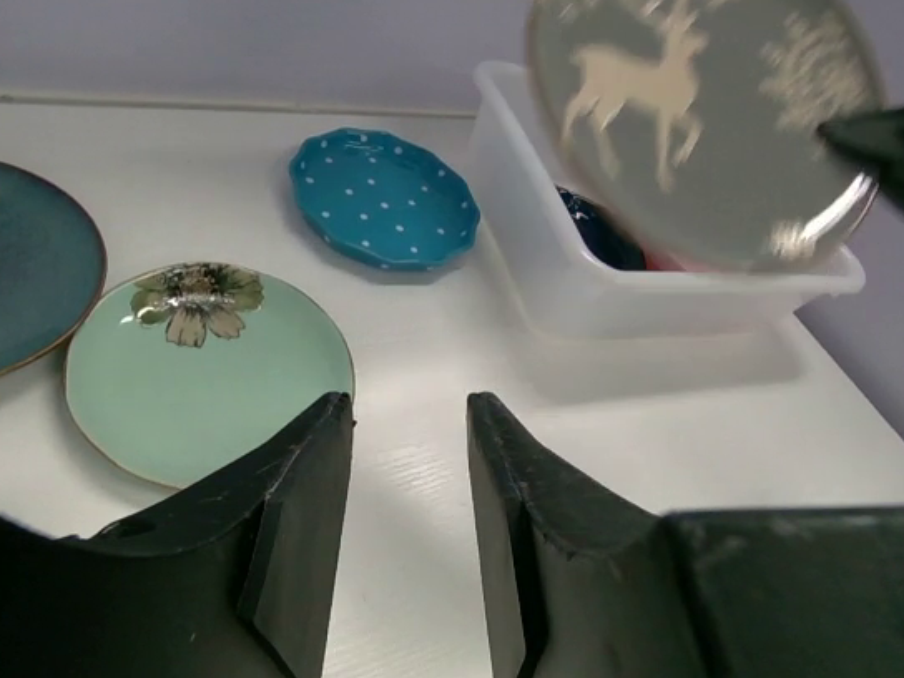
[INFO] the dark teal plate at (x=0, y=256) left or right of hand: Left.
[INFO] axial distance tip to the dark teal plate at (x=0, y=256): 25.2 centimeters.
